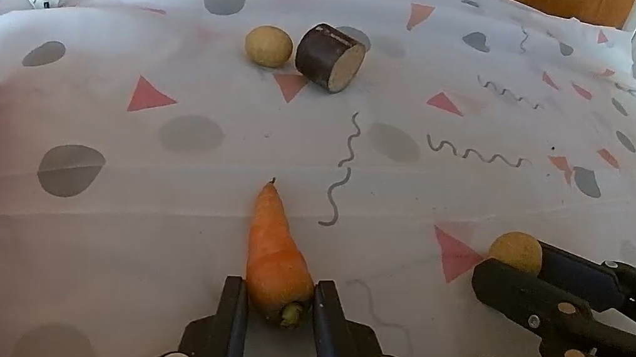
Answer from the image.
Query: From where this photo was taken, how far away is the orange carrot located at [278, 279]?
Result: That's 113 millimetres.
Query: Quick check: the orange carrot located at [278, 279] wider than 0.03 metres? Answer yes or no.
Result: no
